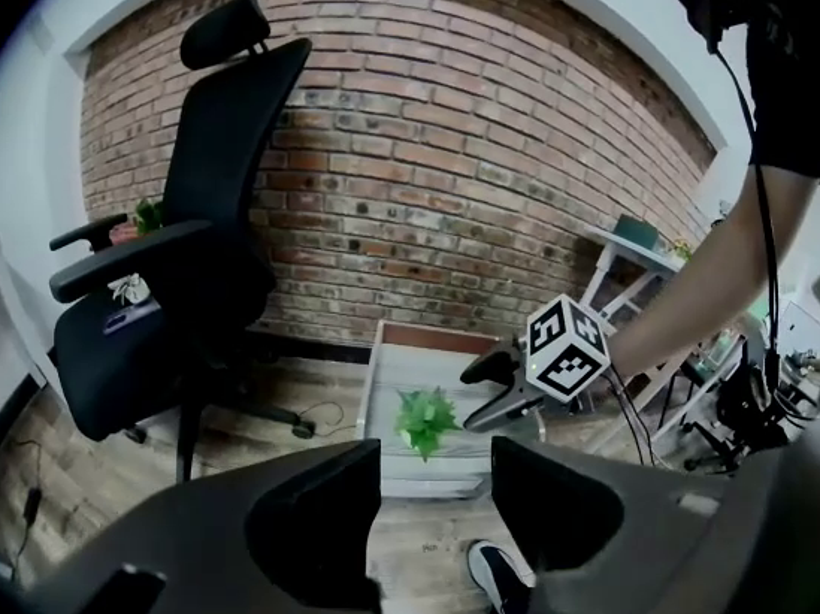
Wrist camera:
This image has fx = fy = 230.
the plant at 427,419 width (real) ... 89 millimetres
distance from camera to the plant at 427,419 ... 322 millimetres
